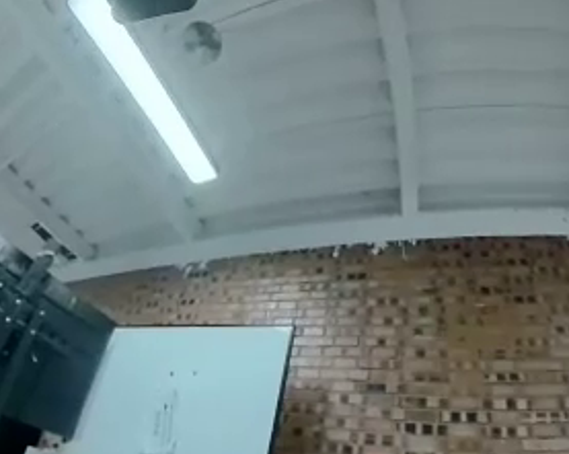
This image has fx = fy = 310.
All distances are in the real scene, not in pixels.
The distance from the spot at pixel (161, 227) to the spot at pixel (177, 222) is 44 centimetres.
Comparing the spot at pixel (161, 227) and the spot at pixel (352, 247), the more distant object is the spot at pixel (161, 227).
The camera depth at the spot at pixel (415, 446) is 115 centimetres.
The camera depth at the spot at pixel (461, 372) is 135 centimetres.
The spot at pixel (307, 134) lies at roughly 228 centimetres from the camera.
